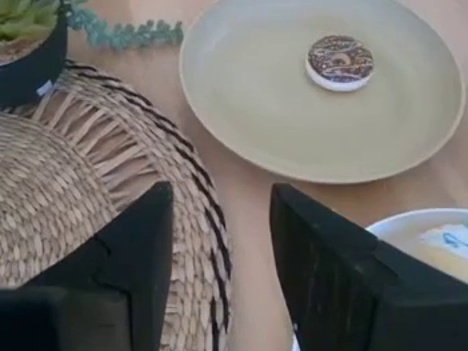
On which side should I place a label so it stays clear of the yellow plate at [323, 136], left or right? left
Suppose you stand behind the camera facing the same way. Which shoulder, left or right, is the yellow plate at [323, 136] farther from? left
